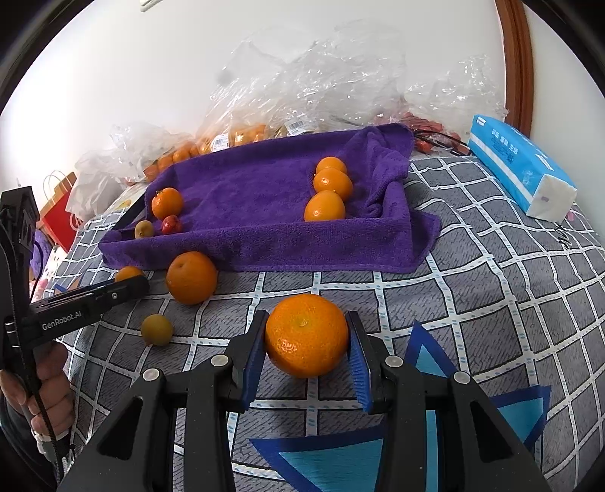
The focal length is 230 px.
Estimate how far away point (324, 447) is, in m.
0.083
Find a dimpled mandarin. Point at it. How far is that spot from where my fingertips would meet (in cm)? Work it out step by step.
Where the fingertips would meet: at (308, 322), depth ≈ 12.9 cm
Dimpled mandarin: at (307, 337), depth ≈ 9.4 cm
Forward = object depth − fingertip depth = 9.4 − 12.9 = -3.5 cm
Right of the fingertips ≈ -0.1 cm
Down from the fingertips ≈ -0.4 cm
Straight-line distance = √(forward² + right² + down²) = √((-3.5)² + (-0.1)² + (-0.4)²) = 3.5 cm
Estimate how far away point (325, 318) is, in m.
0.100
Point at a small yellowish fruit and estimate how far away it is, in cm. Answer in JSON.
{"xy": [157, 329], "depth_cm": 13.4}
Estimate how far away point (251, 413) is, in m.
0.101
